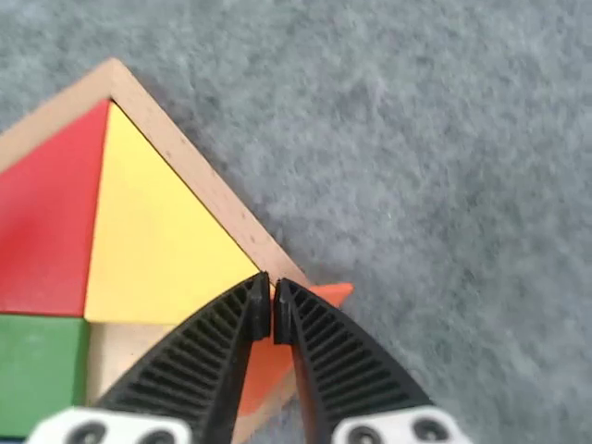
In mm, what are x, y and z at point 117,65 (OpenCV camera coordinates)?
(-60, -50, 133)

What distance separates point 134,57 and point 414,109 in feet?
0.327

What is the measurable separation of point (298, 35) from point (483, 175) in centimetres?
8.4

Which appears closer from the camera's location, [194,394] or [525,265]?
[194,394]

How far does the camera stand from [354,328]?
103 millimetres

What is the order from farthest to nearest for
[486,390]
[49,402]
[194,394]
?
1. [486,390]
2. [49,402]
3. [194,394]

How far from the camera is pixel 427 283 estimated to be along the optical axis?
0.486ft

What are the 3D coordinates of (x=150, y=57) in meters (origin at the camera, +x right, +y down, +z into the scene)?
(-0.052, -0.056, 0.142)

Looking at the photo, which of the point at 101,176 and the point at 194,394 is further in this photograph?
the point at 101,176

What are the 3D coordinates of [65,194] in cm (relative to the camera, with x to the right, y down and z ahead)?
(-7.2, -0.8, 12.6)

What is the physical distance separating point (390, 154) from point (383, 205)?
0.062 feet

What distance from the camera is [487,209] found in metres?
0.153

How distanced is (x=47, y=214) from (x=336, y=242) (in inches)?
3.57

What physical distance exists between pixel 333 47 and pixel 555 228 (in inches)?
4.16

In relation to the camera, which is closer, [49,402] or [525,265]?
[49,402]

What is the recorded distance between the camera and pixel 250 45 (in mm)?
147

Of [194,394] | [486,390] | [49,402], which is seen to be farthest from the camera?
[486,390]

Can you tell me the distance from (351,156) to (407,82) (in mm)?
35

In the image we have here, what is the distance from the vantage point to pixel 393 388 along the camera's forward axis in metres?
0.085

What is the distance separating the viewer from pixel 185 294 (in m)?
0.129

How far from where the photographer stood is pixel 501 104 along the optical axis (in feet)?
0.518

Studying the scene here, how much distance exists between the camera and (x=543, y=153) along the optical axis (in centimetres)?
15.8

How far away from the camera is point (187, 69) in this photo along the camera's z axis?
144 millimetres
